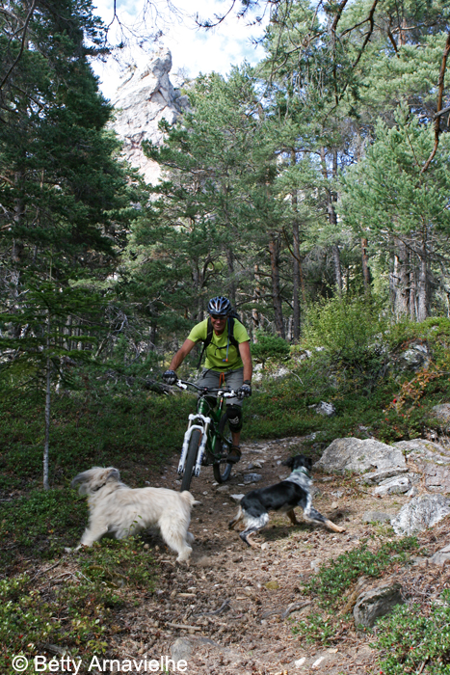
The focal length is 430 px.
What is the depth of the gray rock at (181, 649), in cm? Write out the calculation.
Edges: (169, 649), (193, 649)
True size ≈ 15.0 cm
Size in the image = 193 − 169 = 24 px
Depth = focal length × true size / size in the image = 430 × 15.0 / 24 = 268.8 cm
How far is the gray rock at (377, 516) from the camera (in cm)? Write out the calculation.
Edges: (362, 517), (392, 517)
True size ≈ 30.4 cm
Size in the image = 392 − 362 = 30 px
Depth = focal length × true size / size in the image = 430 × 30.4 / 30 = 435.7 cm
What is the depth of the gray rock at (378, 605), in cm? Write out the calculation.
Edges: (354, 619), (400, 585)
True size ≈ 34.5 cm
Size in the image = √((400 − 354)² + (619 − 585)²) = 57 px
Depth = focal length × true size / size in the image = 430 × 34.5 / 57 = 260.3 cm
